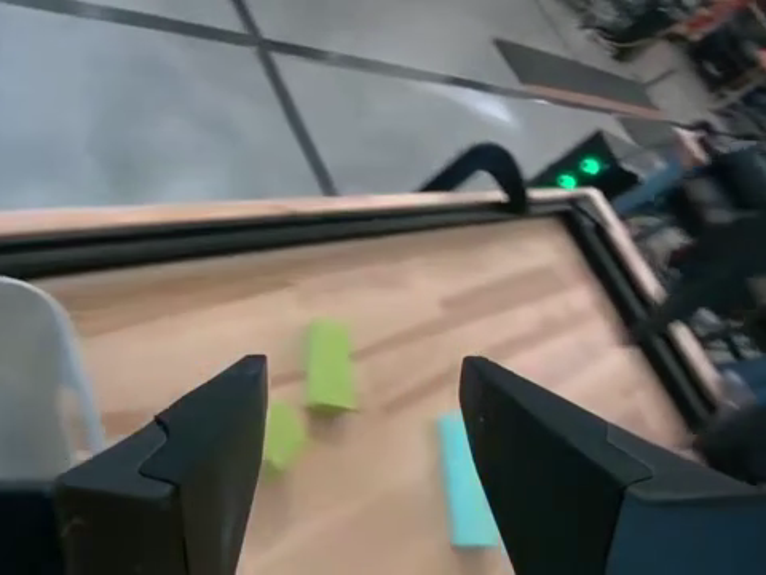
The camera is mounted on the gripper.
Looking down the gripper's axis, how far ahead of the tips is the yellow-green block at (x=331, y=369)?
That'd be 0.207 m.
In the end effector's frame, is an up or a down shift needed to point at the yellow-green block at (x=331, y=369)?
Shift down.
